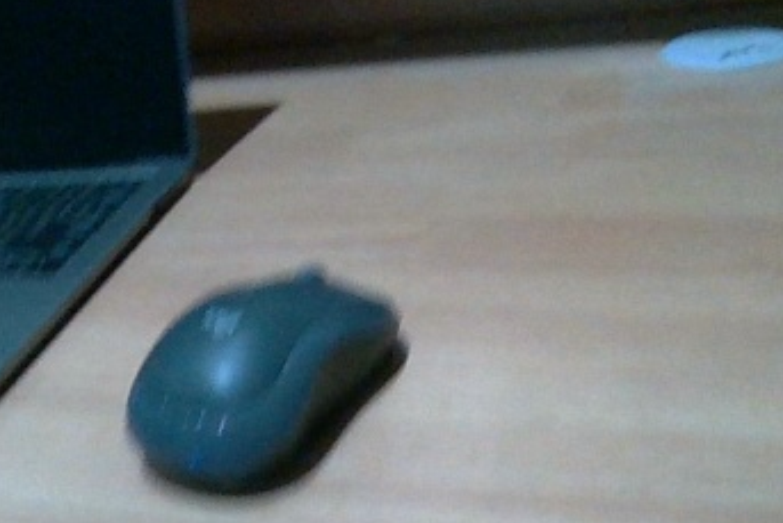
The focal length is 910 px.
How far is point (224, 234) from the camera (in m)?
0.406
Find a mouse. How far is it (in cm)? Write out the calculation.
Position in the image: (254, 377)
Edges: (192, 308), (317, 432)
Size in the image = √((317 − 192)² + (432 − 308)²) = 176 px
True size ≈ 5.2 cm
Distance from the camera = focal length × true size / size in the image = 910 × 5.2 / 176 = 26.9 cm
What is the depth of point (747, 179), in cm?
37.5
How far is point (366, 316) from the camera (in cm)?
28.1
